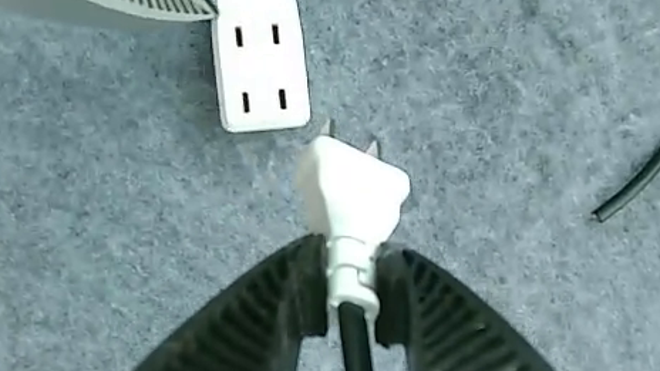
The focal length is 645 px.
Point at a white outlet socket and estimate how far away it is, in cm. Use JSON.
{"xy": [260, 64], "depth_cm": 22.4}
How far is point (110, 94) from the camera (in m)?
0.240
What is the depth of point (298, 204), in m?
0.247
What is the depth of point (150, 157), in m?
0.242
